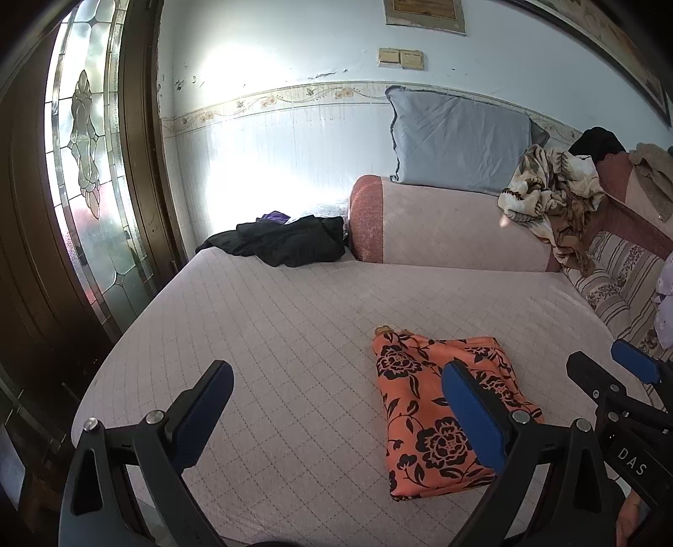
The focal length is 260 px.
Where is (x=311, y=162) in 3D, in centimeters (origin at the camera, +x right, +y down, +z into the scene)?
(-9.4, -48.7, 90.2)

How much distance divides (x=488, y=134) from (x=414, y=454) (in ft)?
3.091

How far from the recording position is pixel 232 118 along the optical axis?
0.826 metres

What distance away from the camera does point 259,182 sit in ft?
3.177

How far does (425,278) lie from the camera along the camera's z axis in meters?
0.662

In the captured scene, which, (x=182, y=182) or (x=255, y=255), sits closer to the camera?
(x=255, y=255)

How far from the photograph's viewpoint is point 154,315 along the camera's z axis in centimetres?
53.4

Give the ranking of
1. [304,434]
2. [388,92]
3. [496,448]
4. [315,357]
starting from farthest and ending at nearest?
[388,92]
[315,357]
[304,434]
[496,448]

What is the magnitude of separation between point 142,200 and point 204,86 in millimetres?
563

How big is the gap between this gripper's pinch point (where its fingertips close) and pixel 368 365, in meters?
0.315

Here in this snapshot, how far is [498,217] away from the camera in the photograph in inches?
26.94

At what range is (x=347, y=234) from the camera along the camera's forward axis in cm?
80.4

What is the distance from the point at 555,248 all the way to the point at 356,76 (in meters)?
0.926

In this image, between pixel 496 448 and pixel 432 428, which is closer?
pixel 496 448

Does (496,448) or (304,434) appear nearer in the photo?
(496,448)

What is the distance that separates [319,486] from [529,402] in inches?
14.13

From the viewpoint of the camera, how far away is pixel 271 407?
1.144ft

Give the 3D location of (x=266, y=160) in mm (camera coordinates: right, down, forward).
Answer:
(-276, -515, 913)

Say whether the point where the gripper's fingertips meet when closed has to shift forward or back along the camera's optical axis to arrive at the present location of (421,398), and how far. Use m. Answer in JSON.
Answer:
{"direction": "forward", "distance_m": 0.178}

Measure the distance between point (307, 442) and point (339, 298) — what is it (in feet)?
1.145

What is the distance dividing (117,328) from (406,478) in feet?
3.381

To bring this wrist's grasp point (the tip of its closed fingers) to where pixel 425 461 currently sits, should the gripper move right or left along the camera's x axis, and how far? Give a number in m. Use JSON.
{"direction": "right", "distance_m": 0.098}

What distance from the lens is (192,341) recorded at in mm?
464

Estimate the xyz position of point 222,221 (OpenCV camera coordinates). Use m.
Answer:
(-0.525, -0.316, 1.089)

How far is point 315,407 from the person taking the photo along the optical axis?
35.4 cm

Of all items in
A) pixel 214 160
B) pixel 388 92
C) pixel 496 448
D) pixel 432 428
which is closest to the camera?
pixel 496 448

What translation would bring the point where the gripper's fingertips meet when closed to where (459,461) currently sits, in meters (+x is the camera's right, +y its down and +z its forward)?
(0.140, 0.159, 0.088)
